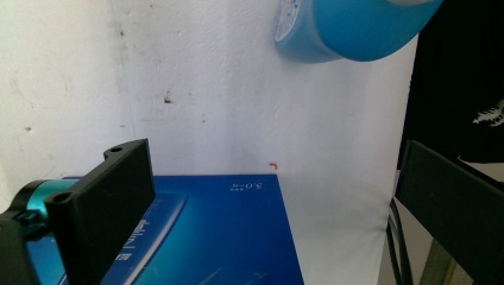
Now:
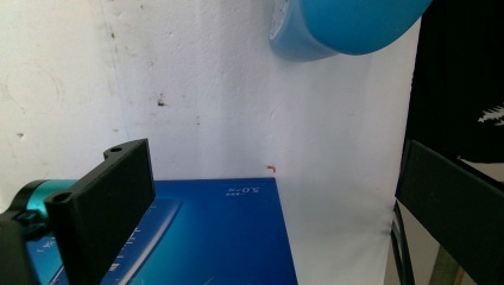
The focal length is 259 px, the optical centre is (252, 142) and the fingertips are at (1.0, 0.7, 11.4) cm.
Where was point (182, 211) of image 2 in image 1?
[188, 206]
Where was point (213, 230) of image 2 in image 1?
[219, 224]
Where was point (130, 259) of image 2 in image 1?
[141, 249]
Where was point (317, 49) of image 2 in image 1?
[325, 53]
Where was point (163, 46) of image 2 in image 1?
[171, 45]
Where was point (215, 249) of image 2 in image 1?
[222, 242]
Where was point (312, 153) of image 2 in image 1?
[313, 151]
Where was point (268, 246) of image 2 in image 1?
[272, 239]
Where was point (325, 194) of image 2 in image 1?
[325, 190]
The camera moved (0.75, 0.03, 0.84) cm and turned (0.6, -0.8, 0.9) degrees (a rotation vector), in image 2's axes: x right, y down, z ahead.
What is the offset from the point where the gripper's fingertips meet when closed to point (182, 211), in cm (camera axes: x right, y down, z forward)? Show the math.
Match in image 1: (188, 206)
Lens distortion: small
Without the rotation = (188, 206) rotated by (-0.6, 0.8, -0.9) degrees = (193, 210)
Parallax in x = 193 - 182 = 11 px
Pixels from centre = 193 - 252 = -59 px
Depth = (focal length × move right - pixels from centre × move ahead) / parallax = (259 × 0.75 - (-59) × 0.84) / 11 = (194.25 - (-49.56)) / 11 = 243.81 / 11 = 22.2 cm
Right of the camera = (x - centre x) × depth / focal length = (182 - 252) × 22.2 / 259 = -6.0 cm
Down from the camera = (y - centre y) × depth / focal length = (211 - 142) × 22.2 / 259 = 5.9 cm
Offset = (right, down, depth) - fingertips = (-6.0, 5.9, 22.2) - (1.0, 0.7, 11.4) = (-7.0, 5.2, 10.8) cm
Would the fingertips close on that exact spot? no
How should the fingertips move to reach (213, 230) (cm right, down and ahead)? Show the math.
Match in image 1: (219, 224)
Lens distortion: small
Without the rotation = (219, 224) rotated by (-0.6, 0.8, -0.9) degrees = (224, 227)
Parallax in x = 224 - 213 = 11 px
Pixels from centre = 224 - 252 = -28 px
Depth = (focal length × move right - pixels from centre × move ahead) / parallax = (259 × 0.75 - (-28) × 0.84) / 11 = (194.25 - (-23.52)) / 11 = 217.77 / 11 = 19.8 cm
Right of the camera = (x - centre x) × depth / focal length = (213 - 252) × 19.8 / 259 = -3.0 cm
Down from the camera = (y - centre y) × depth / focal length = (230 - 142) × 19.8 / 259 = 6.7 cm
Offset = (right, down, depth) - fingertips = (-3.0, 6.7, 19.8) - (1.0, 0.7, 11.4) = (-4.0, 6.0, 8.4) cm
Would the fingertips close on that exact spot? no
